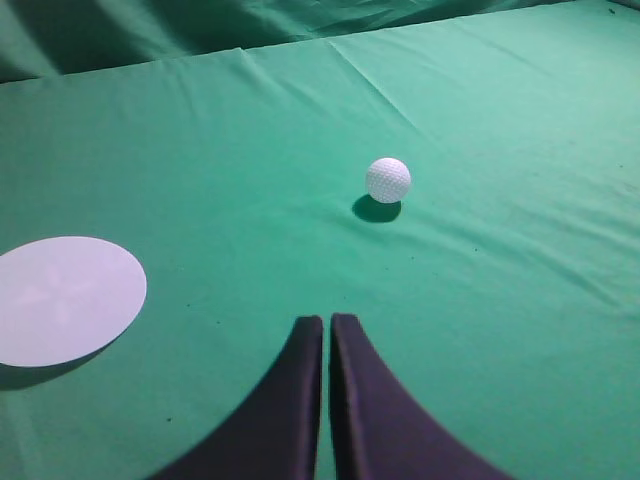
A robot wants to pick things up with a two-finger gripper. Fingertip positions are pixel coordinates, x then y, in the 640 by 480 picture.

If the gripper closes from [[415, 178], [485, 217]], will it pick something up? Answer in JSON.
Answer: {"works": false, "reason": "misses"}

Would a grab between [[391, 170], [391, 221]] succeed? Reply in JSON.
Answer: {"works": true}

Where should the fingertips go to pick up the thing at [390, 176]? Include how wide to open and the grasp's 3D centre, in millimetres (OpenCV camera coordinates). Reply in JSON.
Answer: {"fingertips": [[359, 174], [419, 213]], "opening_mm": 75, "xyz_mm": [61, -27, 440]}

